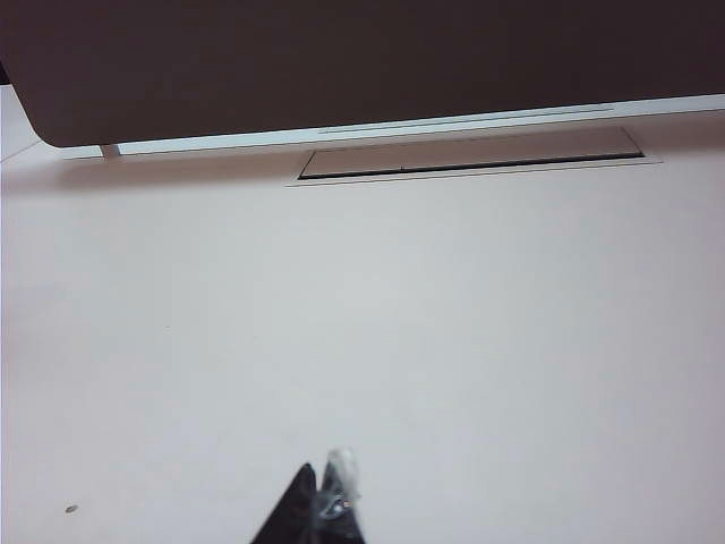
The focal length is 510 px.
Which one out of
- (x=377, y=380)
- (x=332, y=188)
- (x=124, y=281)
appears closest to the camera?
(x=377, y=380)

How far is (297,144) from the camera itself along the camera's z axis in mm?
701

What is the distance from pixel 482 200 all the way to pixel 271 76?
33.0 centimetres

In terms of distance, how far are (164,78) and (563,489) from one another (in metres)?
0.656

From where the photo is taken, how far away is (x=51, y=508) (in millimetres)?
260

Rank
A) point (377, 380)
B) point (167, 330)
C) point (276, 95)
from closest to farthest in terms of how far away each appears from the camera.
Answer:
point (377, 380) → point (167, 330) → point (276, 95)

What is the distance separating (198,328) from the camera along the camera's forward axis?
1.231ft

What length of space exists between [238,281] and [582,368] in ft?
0.872

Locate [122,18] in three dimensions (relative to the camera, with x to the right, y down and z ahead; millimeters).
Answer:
(-301, -308, 633)

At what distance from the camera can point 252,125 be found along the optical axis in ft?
2.261

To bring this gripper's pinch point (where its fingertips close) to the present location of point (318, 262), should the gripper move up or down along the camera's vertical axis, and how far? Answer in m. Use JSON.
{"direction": "up", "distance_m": 0.044}

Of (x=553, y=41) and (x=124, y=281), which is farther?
(x=553, y=41)

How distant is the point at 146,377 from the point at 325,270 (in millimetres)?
155

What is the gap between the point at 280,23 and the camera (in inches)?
24.15

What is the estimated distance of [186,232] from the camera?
511mm

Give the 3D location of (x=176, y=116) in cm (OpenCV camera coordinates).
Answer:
(-25.9, -20.7, 69.6)

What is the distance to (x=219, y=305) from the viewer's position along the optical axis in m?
0.396

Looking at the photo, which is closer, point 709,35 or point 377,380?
point 377,380

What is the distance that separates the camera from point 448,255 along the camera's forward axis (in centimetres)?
41.7

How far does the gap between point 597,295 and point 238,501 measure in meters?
0.259

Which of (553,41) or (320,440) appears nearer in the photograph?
(320,440)

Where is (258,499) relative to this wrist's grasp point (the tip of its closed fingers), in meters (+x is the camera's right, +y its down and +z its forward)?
(-0.044, 0.074, 0.155)

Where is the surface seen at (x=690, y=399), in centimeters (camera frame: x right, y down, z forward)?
(16.8, 6.7, 27.0)

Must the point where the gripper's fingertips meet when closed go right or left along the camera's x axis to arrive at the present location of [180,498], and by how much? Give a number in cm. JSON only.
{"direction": "left", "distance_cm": 8.4}

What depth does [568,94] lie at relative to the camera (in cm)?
61.8

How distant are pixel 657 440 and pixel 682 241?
7.91 inches

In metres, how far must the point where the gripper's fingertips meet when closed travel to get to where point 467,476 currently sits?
0.173
